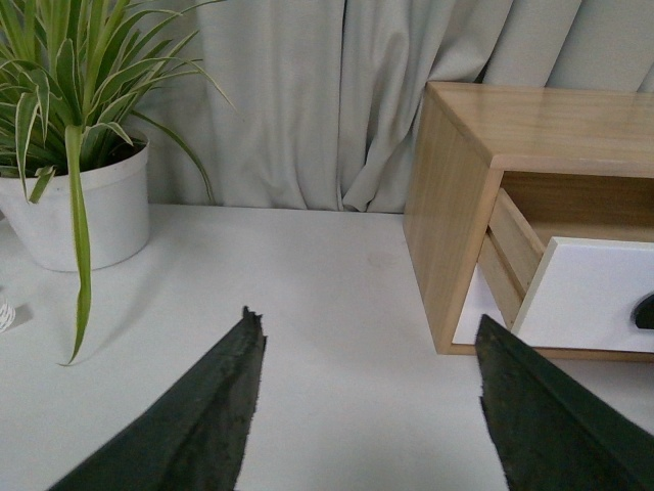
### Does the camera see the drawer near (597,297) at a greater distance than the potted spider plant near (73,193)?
no

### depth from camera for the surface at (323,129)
54.8 centimeters

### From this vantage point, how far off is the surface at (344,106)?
52.3 centimeters

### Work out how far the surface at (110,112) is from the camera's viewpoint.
35.7 centimeters

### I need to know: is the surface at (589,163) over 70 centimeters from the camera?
no

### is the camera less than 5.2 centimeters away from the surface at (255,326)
no

